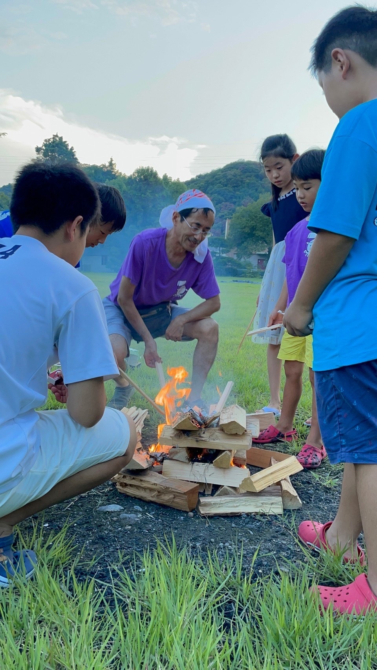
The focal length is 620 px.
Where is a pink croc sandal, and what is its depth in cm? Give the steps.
Position in the image: (319, 539)
Edges: (299, 526), (364, 561)
Apparent size = √((364 - 299)² + (561 - 526)²) = 74 px
Physical size ≈ 23.3 cm
Distance from the camera = focal length · physical size / apparent size = 620 · 23.3 / 74 = 195.2 cm
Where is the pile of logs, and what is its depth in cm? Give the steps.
Position in the image: (213, 466)
Edges: (132, 461), (301, 469)
Apparent size = √((301 - 132)² + (469 - 461)²) = 169 px
Physical size ≈ 62.1 cm
Distance from the camera = focal length · physical size / apparent size = 620 · 62.1 / 169 = 227.8 cm
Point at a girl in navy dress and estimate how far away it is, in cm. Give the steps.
Position in the image: (274, 269)
Edges: (268, 410), (282, 134)
Apparent size = √((282 - 268)² + (410 - 134)²) = 276 px
Physical size ≈ 141.9 cm
Distance from the camera = focal length · physical size / apparent size = 620 · 141.9 / 276 = 318.8 cm
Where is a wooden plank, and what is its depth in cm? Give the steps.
Position in the image: (205, 439)
Edges: (160, 437), (250, 442)
Apparent size = √((250 - 160)² + (442 - 437)²) = 90 px
Physical size ≈ 33.7 cm
Distance from the camera = focal length · physical size / apparent size = 620 · 33.7 / 90 = 232.2 cm
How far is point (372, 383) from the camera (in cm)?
161.2
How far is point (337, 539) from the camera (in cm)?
184.7
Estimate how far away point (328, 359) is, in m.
1.647
